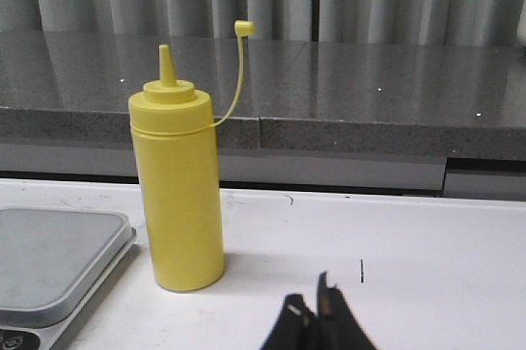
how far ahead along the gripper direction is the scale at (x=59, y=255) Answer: 10.1 in.
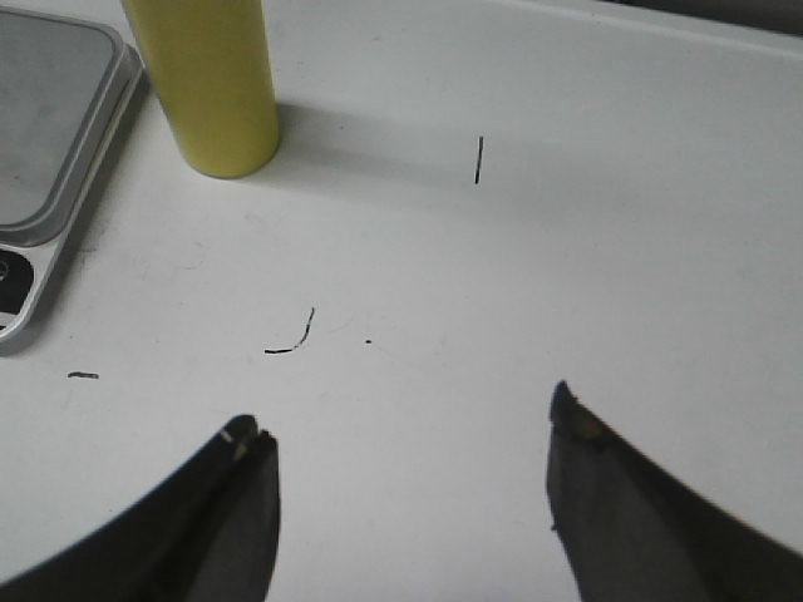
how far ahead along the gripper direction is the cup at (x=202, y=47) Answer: 8.2 in.
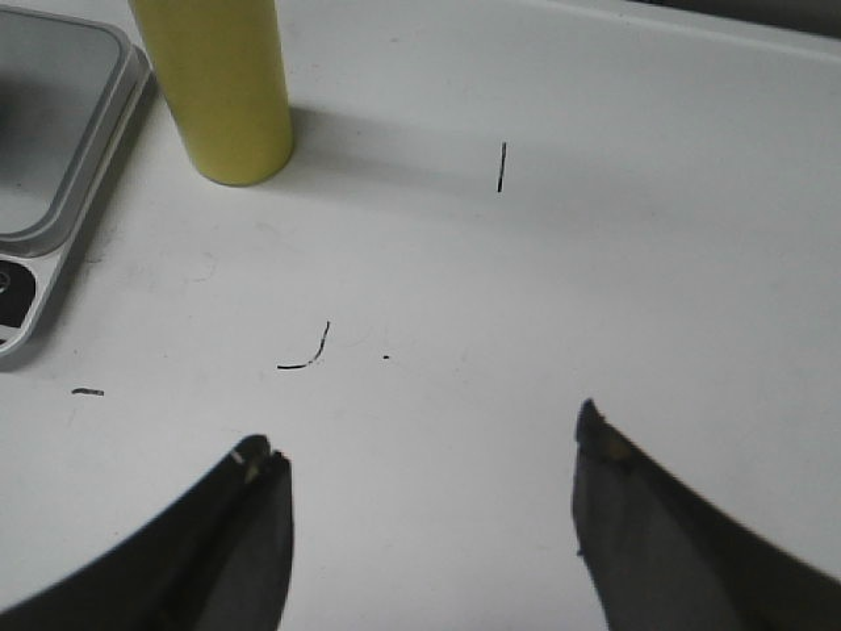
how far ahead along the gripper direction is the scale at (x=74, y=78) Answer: 10.9 in.
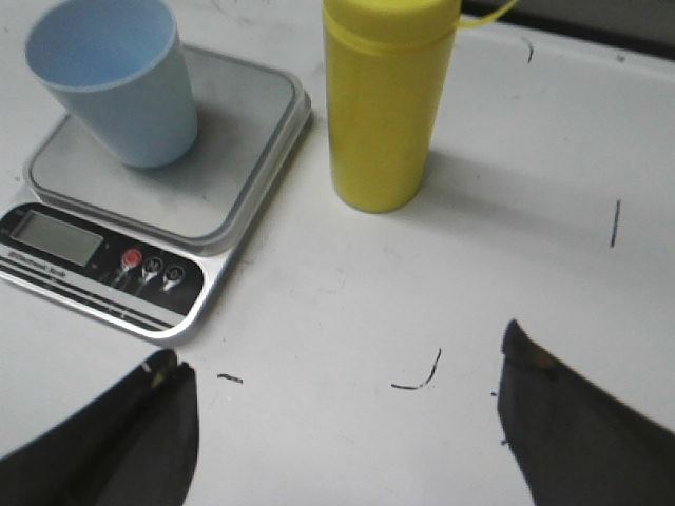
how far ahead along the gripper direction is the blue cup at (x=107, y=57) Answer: 8.5 in.
